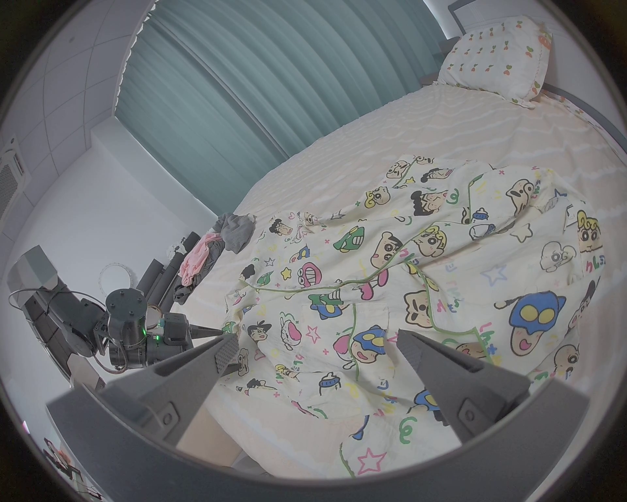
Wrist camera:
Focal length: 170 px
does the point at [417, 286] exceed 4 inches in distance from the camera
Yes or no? yes
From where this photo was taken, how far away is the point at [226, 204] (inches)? 87.8
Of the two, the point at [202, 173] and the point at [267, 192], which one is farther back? point at [202, 173]
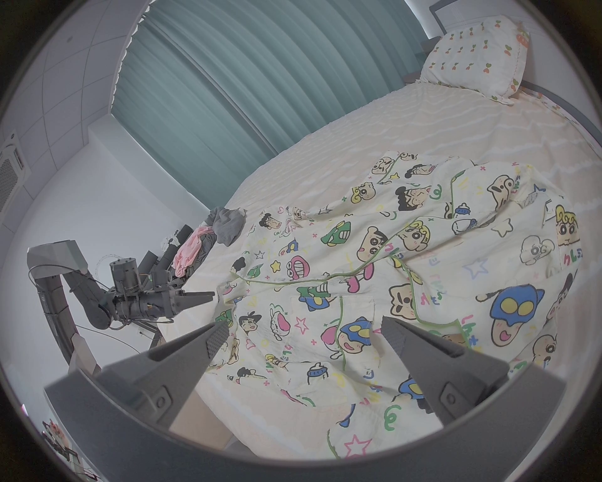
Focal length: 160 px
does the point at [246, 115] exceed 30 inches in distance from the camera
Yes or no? yes
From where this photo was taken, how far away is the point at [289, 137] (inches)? 54.0
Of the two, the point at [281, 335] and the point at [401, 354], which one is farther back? point at [281, 335]
